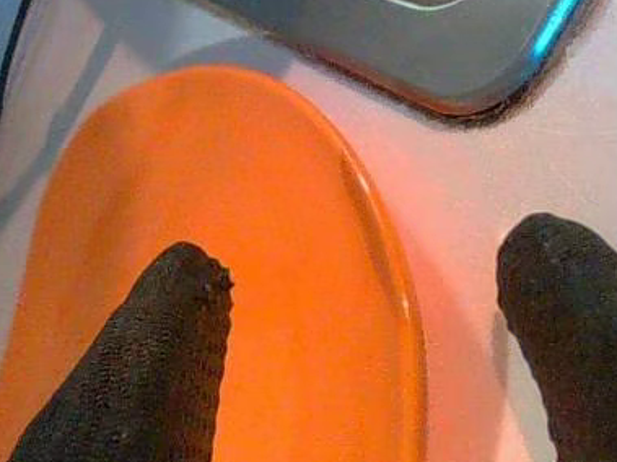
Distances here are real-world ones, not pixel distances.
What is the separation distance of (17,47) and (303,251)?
1.340 feet

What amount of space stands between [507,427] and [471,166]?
53 millimetres

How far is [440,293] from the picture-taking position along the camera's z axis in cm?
13.3

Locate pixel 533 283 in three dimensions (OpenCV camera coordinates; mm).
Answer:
(32, 8, 94)

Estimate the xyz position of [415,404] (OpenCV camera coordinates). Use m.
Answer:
(0.020, 0.033, 0.124)

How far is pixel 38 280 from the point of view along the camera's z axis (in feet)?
0.872

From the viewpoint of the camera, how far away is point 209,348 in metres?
0.091

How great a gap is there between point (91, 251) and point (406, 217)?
0.142m

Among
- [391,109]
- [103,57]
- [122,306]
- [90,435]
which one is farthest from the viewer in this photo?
[103,57]

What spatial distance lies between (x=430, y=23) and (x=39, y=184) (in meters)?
0.272

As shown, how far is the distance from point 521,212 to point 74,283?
180mm

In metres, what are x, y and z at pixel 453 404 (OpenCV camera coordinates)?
(0.027, 0.033, 0.124)

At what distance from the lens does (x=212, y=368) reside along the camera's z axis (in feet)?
0.307

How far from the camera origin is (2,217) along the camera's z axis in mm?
397

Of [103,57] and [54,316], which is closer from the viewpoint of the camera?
[54,316]

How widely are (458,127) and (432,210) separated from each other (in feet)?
0.063

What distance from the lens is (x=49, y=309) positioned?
0.844 ft

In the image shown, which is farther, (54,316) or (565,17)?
(54,316)

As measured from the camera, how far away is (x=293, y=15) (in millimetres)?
199

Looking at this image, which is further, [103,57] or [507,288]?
[103,57]

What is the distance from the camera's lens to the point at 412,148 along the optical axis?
0.149 metres

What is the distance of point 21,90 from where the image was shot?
1.433 feet

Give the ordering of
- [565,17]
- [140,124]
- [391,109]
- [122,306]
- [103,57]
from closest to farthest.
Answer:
[122,306] < [565,17] < [391,109] < [140,124] < [103,57]
